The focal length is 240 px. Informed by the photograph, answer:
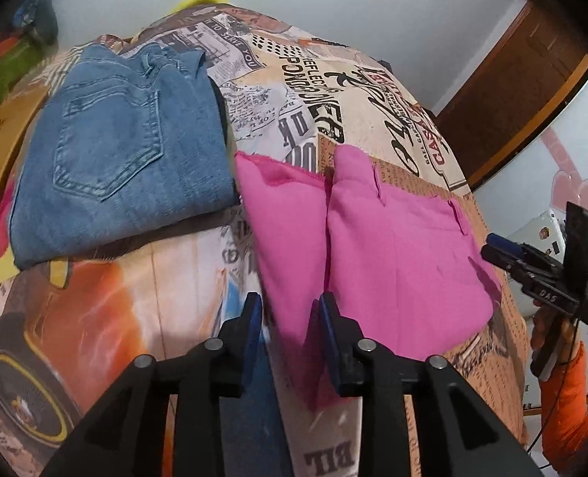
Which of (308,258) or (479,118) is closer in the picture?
(308,258)

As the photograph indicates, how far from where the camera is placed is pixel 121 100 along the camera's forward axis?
15.3 centimetres

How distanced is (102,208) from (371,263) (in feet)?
0.604

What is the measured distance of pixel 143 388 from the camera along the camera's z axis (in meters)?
0.049

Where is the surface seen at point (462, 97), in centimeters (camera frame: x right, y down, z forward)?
(148.0, -123.8, 143.2)

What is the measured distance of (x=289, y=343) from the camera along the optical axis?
114mm

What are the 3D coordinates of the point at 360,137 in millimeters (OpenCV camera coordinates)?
(78, -119, 255)

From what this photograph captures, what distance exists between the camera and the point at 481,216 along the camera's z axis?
379mm

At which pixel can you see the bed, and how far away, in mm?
(135,292), 137 mm

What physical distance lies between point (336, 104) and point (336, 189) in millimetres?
155

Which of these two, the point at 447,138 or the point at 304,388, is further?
the point at 447,138

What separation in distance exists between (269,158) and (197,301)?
0.370 ft

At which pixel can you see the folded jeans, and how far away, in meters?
(123, 164), 0.137 meters

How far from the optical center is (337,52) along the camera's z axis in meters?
0.425

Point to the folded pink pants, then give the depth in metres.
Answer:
(372, 257), 0.136 metres

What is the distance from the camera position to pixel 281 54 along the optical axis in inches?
15.12

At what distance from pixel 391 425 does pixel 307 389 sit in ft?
0.232

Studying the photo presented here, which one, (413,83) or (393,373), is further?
(413,83)

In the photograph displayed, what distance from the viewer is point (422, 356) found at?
0.133 meters

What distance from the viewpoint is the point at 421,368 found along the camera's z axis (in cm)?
6.6
